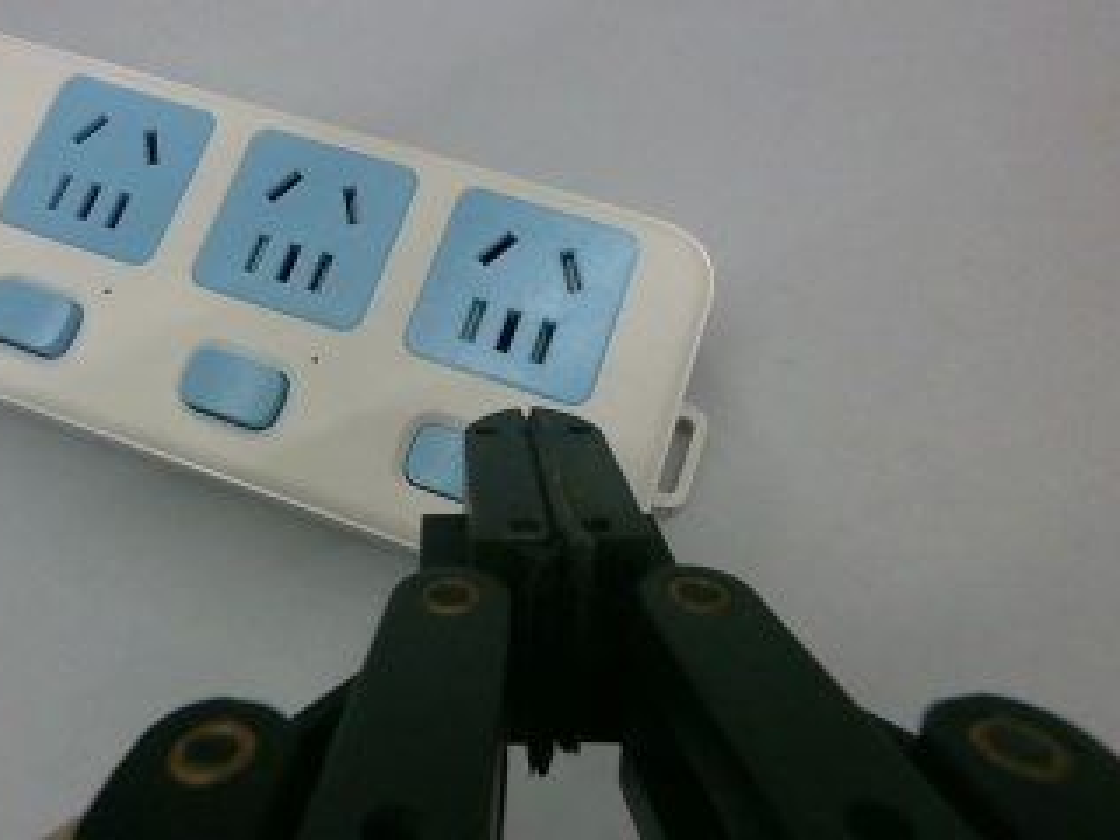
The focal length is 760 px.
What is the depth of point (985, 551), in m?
0.148
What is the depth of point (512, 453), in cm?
9.5
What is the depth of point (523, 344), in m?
0.132
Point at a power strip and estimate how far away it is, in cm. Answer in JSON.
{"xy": [257, 288], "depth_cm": 13.8}
